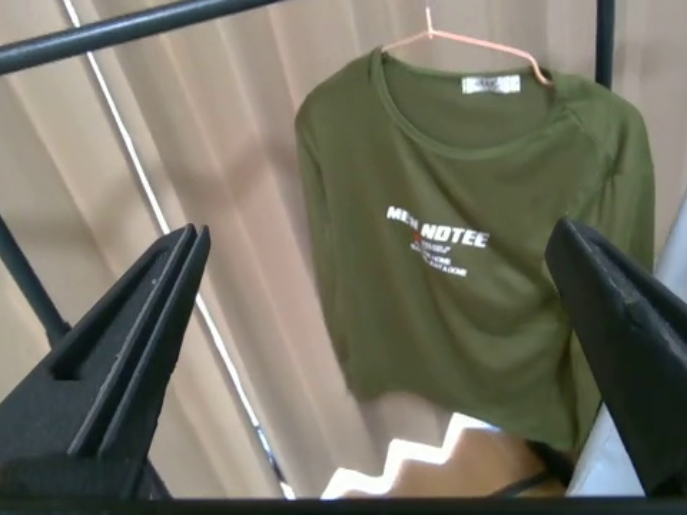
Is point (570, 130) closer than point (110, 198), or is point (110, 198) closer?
point (570, 130)

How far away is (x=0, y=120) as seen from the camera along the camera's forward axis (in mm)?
542

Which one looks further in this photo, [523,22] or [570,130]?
[523,22]

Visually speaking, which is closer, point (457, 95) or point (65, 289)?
point (457, 95)

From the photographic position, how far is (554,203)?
0.437 meters

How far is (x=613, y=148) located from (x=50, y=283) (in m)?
0.696

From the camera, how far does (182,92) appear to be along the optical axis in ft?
1.924

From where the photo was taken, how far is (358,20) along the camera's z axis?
2.031ft

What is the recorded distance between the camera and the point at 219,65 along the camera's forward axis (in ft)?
1.914

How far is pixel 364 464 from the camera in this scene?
1025 mm

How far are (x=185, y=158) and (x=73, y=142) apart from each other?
5.18 inches

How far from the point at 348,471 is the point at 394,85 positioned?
2.817 feet

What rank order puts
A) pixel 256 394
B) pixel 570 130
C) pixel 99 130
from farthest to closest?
pixel 256 394, pixel 99 130, pixel 570 130

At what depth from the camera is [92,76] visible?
53.6 cm

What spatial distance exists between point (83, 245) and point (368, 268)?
1.279 feet

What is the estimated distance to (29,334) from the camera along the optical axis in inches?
25.66

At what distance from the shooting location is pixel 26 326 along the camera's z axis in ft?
2.114

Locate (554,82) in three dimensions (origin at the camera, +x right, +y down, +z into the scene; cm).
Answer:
(18.4, -15.3, 40.4)

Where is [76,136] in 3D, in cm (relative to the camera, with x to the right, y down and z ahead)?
(-32.3, -14.7, 56.1)

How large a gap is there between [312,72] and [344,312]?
336 mm

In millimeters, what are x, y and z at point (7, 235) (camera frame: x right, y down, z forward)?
(-313, -21, 430)

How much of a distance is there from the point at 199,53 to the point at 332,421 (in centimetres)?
70.3

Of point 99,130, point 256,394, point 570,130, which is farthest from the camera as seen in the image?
point 256,394
